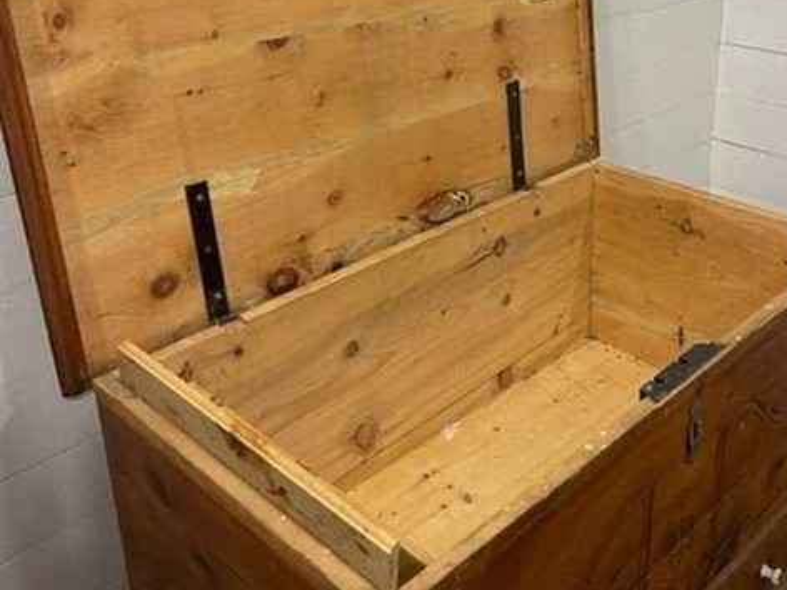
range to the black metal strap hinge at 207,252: 6 ft.
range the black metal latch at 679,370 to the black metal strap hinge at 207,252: 2 ft.
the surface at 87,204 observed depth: 6 ft.
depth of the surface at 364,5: 6 ft.
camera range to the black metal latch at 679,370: 6 ft.
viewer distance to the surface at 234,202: 6 ft.
